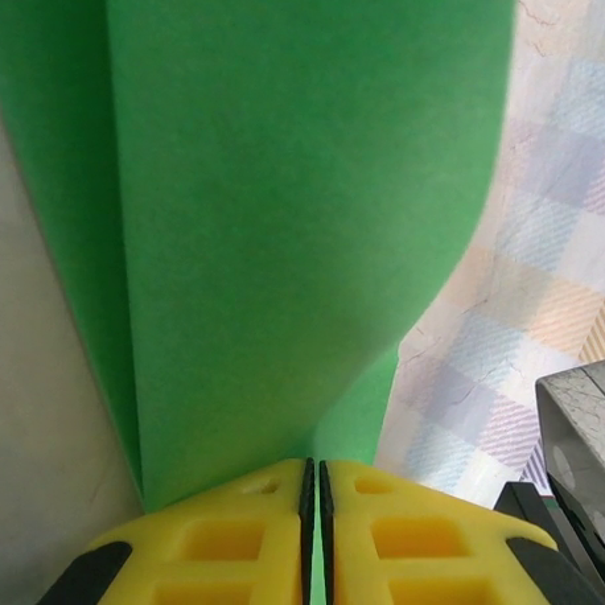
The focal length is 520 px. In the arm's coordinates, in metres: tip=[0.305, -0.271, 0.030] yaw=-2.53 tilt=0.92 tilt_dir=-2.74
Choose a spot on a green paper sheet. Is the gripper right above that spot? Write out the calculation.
Green paper sheet: at (303, 122)
Spot straight below the gripper: (266, 452)
Gap right in the picture ≈ 0.004 m
Gap up in the picture ≈ 0.063 m
Picture right, in the arm's axes = (cos(yaw), sin(yaw)) = (cos(-2.53), sin(-2.53)) = (-0.819, -0.574)
Picture up, in the arm's axes = (-sin(yaw), cos(yaw)) = (0.574, -0.819)
Move = gap right · picture right + gap up · picture up = 0.004 · (-0.819, -0.574) + 0.063 · (0.574, -0.819) = (0.033, -0.054) m
New position = tip + move = (0.305, -0.271) + (0.033, -0.054) = (0.338, -0.325) m
Length of the move = √(0.033² + (-0.054)²) = 0.063 m
Lined up (within 0.02 m)? 0.063 ≥ 0.02, so no
